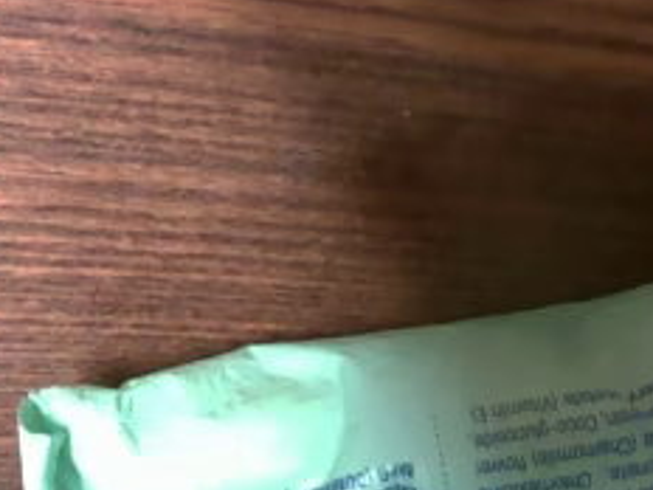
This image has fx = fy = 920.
How far off is the spot at pixel (651, 457) from whoever took this picture?
[A] 94 mm
[B] 64 mm
[A]

How far is the spot at pixel (592, 128) from me, looking through this camera?
[A] 335 mm
[B] 185 mm
[C] 102 mm
[C]

Camera-to-spot at pixel (311, 440) range?
[A] 92 mm
[B] 22 mm
[C] 188 mm
[D] 45 mm
[A]

Along the viewing direction, how far away is the spot at pixel (43, 164)?
[A] 89 mm
[B] 167 mm
[C] 47 mm
[A]

